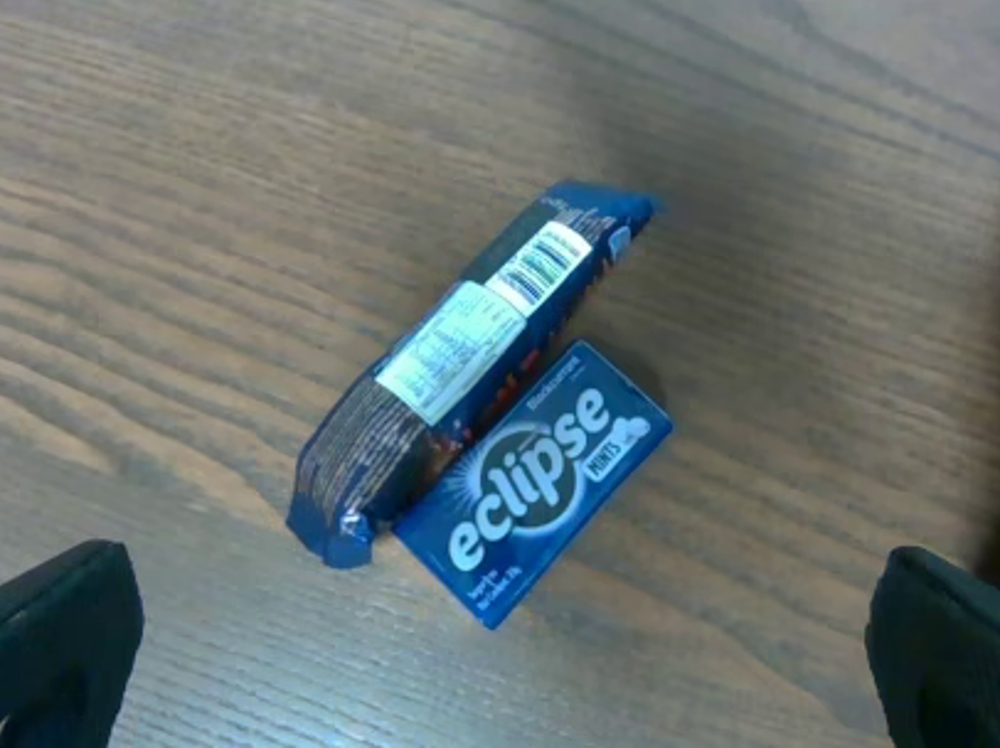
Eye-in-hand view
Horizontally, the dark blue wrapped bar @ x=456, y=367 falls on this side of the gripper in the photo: left
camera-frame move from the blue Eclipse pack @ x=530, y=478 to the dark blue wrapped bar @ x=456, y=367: 2.1 cm to the left, 3.0 cm up and 0.8 cm forward
